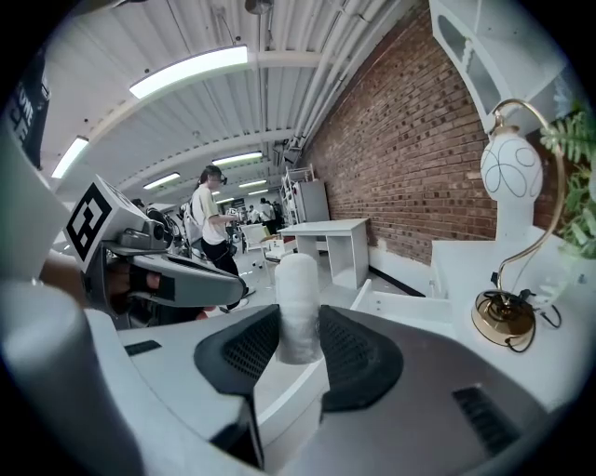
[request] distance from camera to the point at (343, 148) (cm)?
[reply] 187.8 centimetres
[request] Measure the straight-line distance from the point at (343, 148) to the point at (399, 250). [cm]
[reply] 163.9 centimetres
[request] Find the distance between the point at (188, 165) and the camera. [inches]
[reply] 125.0 inches
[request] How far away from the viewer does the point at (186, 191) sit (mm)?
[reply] 4541 millimetres
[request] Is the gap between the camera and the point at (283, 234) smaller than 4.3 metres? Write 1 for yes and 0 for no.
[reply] 1
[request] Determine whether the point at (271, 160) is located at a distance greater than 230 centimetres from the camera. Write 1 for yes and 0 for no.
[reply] 1
